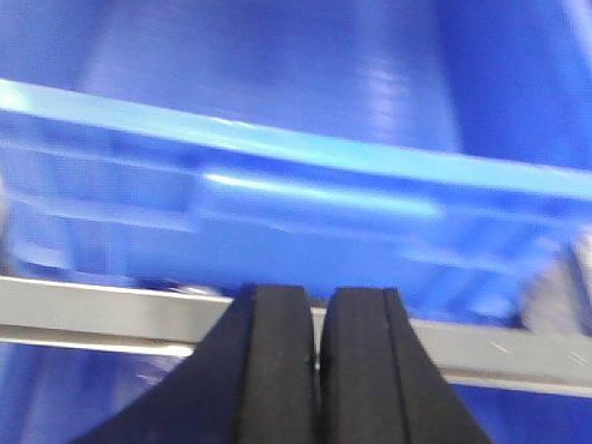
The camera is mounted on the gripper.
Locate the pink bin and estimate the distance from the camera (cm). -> Not in the image
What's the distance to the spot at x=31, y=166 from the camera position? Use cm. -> 26.0 centimetres
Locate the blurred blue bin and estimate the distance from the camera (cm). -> x=290, y=138, 23.6 centimetres
